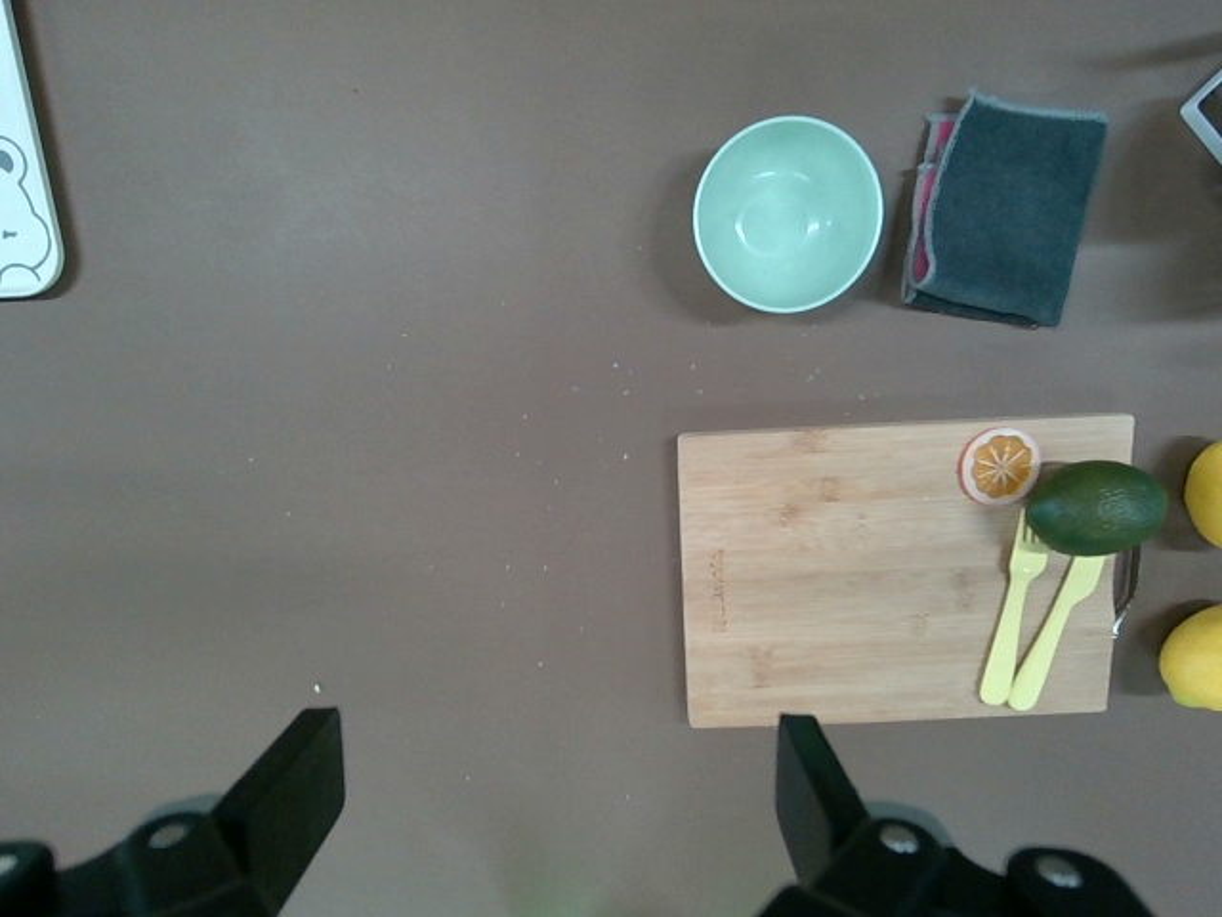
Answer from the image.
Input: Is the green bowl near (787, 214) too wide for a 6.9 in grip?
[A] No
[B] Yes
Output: A
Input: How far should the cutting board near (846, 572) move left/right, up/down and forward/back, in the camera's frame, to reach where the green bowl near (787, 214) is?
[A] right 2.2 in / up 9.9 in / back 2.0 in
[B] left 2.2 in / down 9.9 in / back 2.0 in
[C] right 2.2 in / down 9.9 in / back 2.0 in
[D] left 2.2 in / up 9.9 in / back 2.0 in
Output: D
